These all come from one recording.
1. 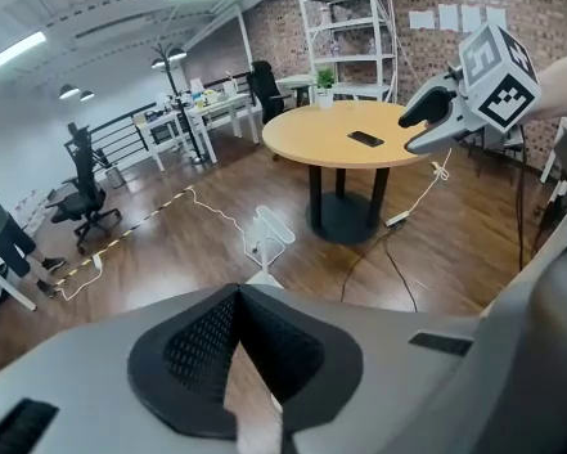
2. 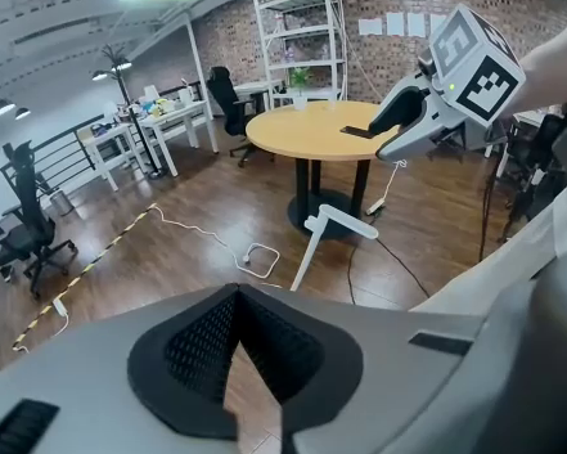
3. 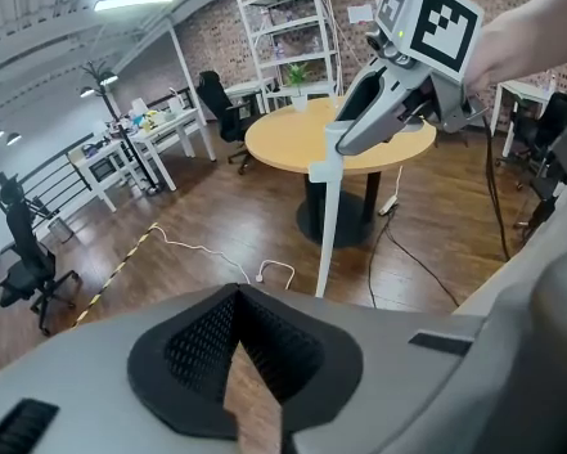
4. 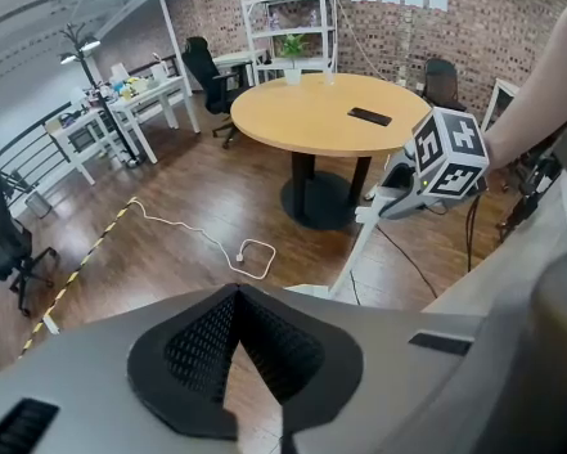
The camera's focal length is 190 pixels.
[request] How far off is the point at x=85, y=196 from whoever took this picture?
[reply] 1.48 metres
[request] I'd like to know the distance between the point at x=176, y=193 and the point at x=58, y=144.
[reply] 2.37 metres
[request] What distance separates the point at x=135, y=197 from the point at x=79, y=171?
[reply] 1.70 metres
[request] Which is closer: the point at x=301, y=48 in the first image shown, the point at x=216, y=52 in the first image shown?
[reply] The point at x=301, y=48 in the first image shown
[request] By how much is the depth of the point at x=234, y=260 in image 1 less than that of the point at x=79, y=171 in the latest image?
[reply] 0.44 metres
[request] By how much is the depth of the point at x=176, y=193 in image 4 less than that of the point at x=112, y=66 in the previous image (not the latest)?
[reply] 1.68 metres
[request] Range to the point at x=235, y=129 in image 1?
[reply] 2.89 metres
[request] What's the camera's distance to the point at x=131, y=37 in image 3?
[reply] 2.40 metres
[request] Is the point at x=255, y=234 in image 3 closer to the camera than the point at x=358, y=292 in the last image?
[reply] No
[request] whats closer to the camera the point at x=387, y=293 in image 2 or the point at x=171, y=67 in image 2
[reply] The point at x=387, y=293 in image 2
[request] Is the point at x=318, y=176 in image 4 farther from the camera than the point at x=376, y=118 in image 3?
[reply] Yes
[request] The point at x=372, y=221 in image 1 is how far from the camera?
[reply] 1.37 metres
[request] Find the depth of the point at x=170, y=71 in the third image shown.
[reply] 3.10 metres
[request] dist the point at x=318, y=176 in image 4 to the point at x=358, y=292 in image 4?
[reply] 0.91 metres
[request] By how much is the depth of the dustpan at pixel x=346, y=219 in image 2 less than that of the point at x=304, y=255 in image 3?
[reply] 0.91 metres
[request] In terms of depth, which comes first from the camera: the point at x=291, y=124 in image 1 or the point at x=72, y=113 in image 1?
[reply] The point at x=291, y=124 in image 1
